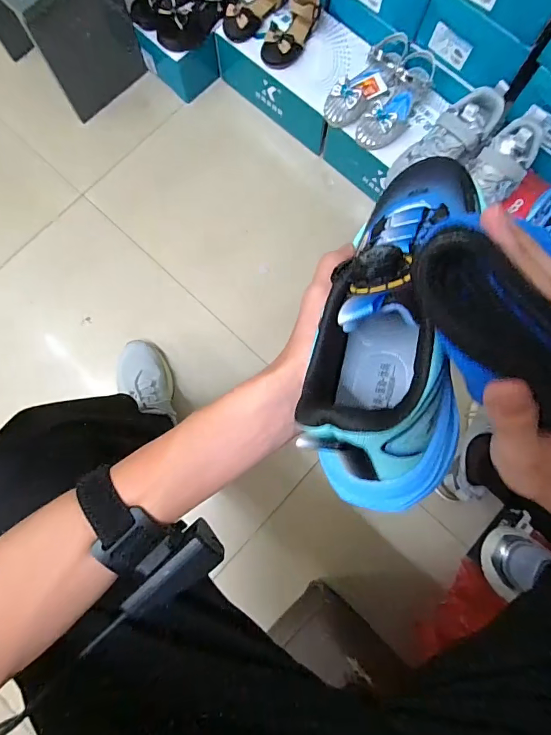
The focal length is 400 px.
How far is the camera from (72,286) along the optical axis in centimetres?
90.7

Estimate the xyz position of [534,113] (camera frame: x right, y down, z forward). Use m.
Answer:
(0.466, -0.456, 0.726)

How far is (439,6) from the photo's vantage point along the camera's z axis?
0.737m

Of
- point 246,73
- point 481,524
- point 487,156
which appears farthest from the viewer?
point 246,73

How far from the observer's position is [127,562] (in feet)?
0.823

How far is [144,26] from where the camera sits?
0.886 metres

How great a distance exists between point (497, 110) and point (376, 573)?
2.982 feet

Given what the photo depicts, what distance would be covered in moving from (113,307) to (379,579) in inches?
31.62

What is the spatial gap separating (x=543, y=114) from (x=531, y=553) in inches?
29.47

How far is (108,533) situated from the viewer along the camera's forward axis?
0.785ft

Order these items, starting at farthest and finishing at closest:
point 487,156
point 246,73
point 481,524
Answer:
point 246,73 → point 481,524 → point 487,156

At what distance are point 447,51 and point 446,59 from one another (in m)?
0.011

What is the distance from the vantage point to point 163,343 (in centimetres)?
87.7

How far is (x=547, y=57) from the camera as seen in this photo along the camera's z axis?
26.66 inches

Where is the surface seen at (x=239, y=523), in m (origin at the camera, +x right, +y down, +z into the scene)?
(-0.072, 0.316, 0.821)

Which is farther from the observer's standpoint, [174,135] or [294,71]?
[174,135]

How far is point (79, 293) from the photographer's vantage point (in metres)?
0.904

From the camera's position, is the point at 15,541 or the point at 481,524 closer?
the point at 15,541

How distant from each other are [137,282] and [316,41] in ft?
2.180

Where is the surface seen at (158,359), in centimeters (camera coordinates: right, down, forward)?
(-24.3, -1.6, 83.2)

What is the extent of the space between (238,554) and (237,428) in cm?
65.4

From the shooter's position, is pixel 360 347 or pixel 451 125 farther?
pixel 451 125

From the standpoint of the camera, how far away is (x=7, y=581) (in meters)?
0.229
